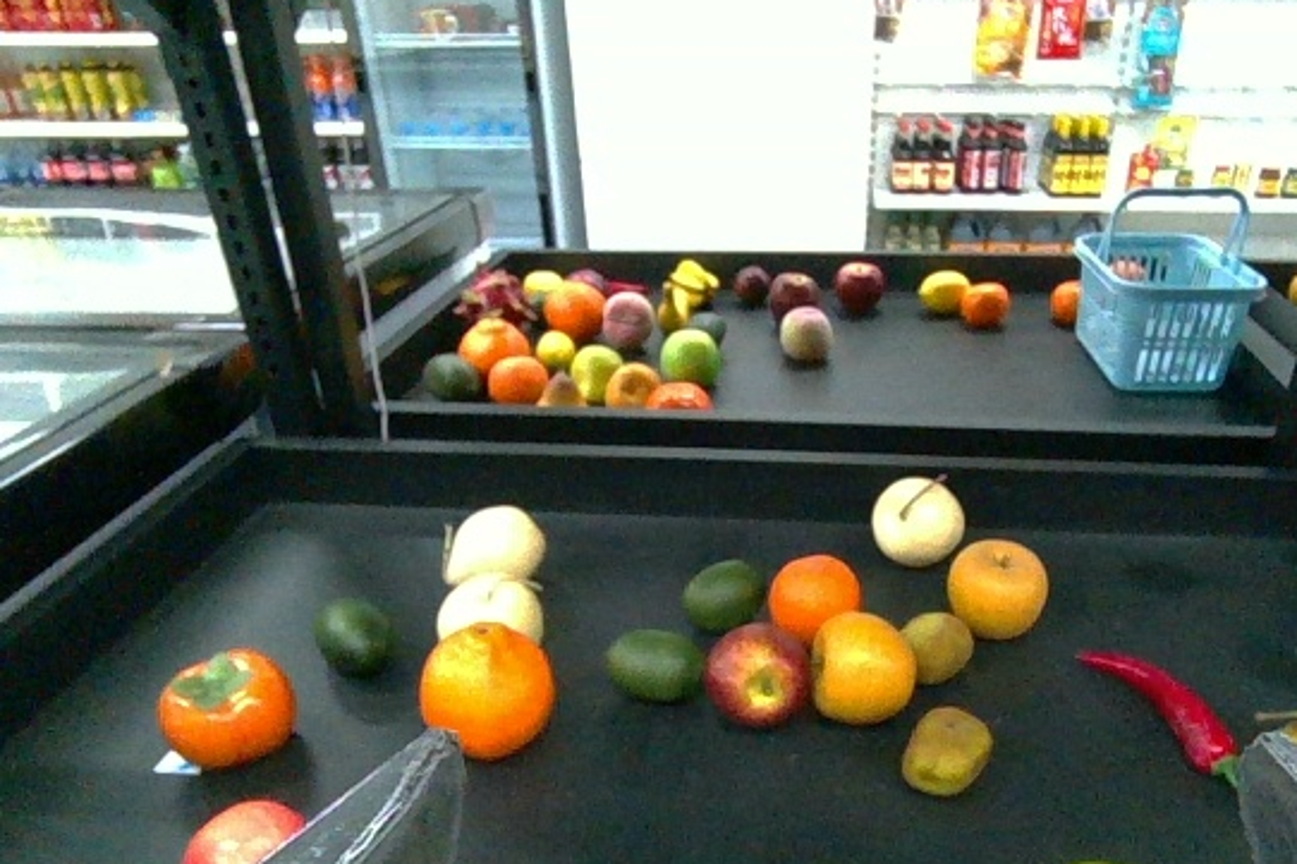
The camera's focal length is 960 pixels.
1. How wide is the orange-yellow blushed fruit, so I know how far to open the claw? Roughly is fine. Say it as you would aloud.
Three inches
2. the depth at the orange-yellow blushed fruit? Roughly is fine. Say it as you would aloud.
Twenty-nine inches
